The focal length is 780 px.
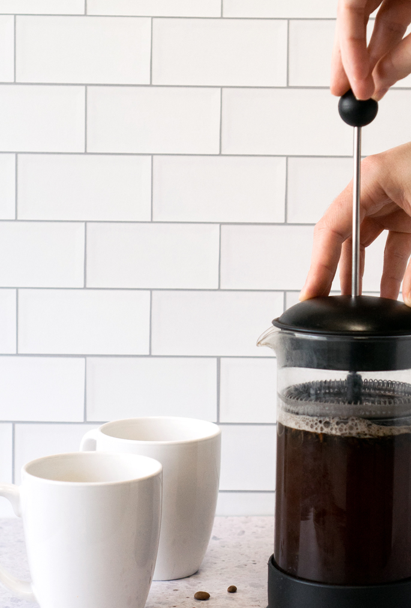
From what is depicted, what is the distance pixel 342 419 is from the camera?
0.64 m

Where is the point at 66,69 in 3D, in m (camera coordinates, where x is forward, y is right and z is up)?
(1.09, -0.19, 0.32)

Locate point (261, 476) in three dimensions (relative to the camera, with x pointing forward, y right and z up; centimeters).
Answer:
(113, 8, -25)

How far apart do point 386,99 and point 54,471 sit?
0.69 meters

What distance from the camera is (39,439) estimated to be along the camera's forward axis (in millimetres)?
1126

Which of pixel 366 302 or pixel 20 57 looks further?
pixel 20 57

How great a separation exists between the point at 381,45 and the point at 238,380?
52 centimetres

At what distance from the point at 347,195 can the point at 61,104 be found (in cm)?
49

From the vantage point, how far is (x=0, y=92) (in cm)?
110

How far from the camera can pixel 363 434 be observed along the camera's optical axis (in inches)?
24.9

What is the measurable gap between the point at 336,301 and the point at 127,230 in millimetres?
522

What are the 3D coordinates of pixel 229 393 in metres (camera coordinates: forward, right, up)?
(1.11, 0.03, -0.13)

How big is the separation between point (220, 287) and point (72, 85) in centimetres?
34

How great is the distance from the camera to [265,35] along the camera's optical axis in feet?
3.55

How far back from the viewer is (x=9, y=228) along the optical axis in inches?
43.7

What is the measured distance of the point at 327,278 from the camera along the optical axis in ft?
2.50

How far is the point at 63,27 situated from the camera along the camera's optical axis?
109cm

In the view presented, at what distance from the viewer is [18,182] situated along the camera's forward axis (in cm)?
110

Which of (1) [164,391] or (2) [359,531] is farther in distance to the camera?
(1) [164,391]

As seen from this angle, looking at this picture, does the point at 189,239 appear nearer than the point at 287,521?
No

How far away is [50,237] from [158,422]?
1.18ft
